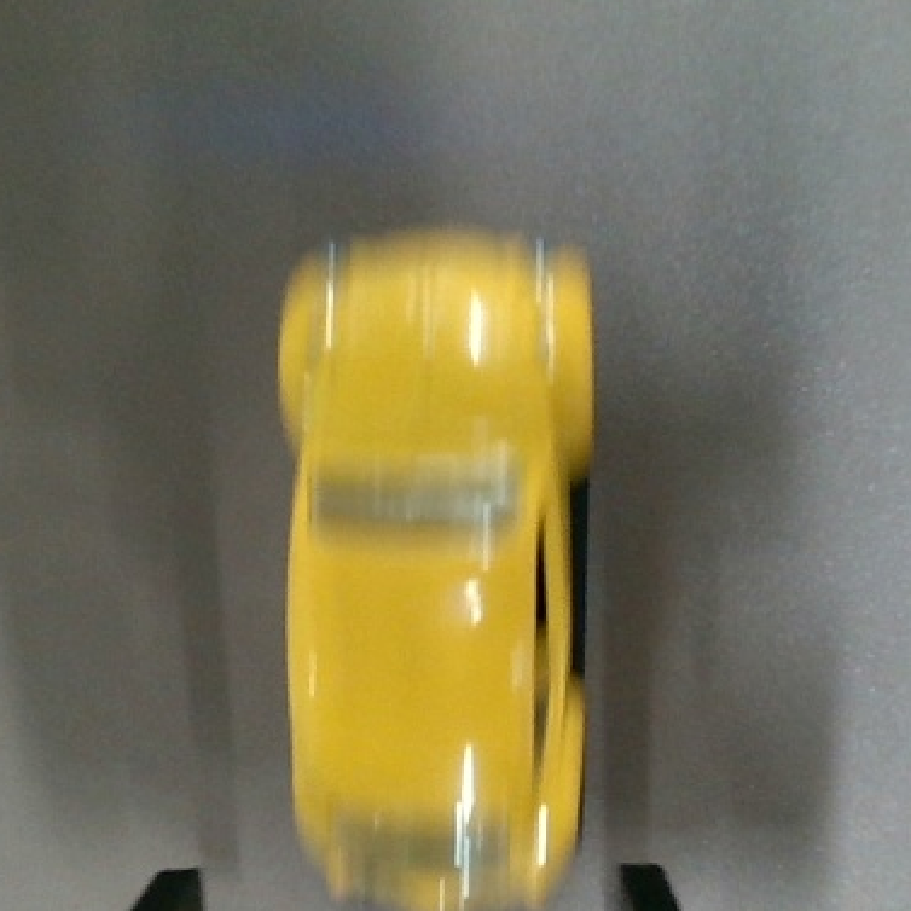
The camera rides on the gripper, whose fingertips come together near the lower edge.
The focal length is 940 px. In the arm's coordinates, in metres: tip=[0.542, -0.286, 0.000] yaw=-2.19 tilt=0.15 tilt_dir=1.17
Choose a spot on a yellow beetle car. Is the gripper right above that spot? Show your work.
Yellow beetle car: pixel (433, 605)
Going straight down, the gripper lands at: (413, 897)
Gap right in the picture: about 0.011 m
Gap up in the picture: about 0.060 m
Picture right, in the arm's axes = (cos(yaw), sin(yaw)) = (cos(-2.19), sin(-2.19)) = (-0.580, -0.814)
Picture up, in the arm's axes = (-sin(yaw), cos(yaw)) = (0.814, -0.580)
Move = gap right * picture right + gap up * picture up = 0.011 * (-0.580, -0.814) + 0.060 * (0.814, -0.580) = (0.042, -0.044) m
New position = tip + move = (0.542, -0.286) + (0.042, -0.044) = (0.584, -0.330) m
Distance to move = sqrt(0.042^2 + (-0.044)^2) = 0.061 m
Lined up (within 0.02 m)? 0.061 >= 0.02, so no
